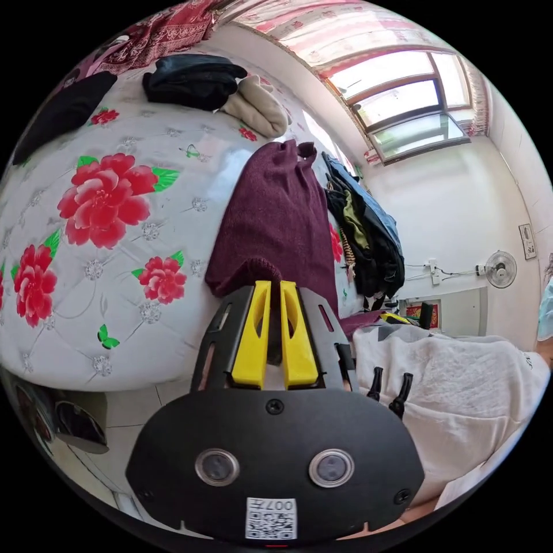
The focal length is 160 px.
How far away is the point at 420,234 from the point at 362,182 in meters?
1.024

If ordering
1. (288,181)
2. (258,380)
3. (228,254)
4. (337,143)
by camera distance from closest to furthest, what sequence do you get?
(258,380) → (228,254) → (288,181) → (337,143)

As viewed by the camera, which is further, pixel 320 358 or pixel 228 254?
pixel 228 254

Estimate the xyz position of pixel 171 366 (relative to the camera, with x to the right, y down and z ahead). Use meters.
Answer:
(-0.155, 0.123, 0.184)

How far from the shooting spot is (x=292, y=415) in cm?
4.4

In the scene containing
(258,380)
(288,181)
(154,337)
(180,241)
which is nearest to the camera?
(258,380)

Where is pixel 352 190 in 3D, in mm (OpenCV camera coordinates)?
(414, -511, 771)

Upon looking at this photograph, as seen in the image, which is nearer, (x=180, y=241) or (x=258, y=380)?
(x=258, y=380)

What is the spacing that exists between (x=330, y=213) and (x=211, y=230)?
1.880 feet

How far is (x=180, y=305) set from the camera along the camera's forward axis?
213mm

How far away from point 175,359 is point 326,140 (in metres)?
1.744

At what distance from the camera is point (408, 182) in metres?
1.442

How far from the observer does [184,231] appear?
23.5 cm

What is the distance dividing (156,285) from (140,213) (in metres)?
0.118

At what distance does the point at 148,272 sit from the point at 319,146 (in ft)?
4.074

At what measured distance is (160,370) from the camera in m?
0.171

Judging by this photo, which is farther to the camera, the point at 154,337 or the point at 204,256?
the point at 204,256

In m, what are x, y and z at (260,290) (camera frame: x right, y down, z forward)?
(-0.013, 0.005, 0.109)

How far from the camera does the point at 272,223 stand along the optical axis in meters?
0.355

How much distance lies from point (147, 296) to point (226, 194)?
249mm

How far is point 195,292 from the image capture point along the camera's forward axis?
235 mm

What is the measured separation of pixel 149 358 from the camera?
0.537 ft

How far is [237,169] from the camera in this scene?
0.336 metres
